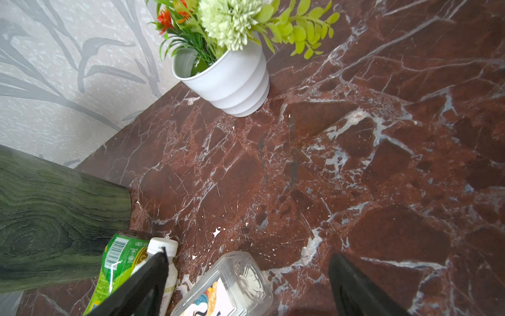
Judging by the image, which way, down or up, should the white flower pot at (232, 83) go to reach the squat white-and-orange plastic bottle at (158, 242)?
down

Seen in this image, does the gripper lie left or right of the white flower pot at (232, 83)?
right

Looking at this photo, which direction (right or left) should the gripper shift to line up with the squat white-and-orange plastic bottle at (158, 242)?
left

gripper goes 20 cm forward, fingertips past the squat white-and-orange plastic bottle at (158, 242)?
yes

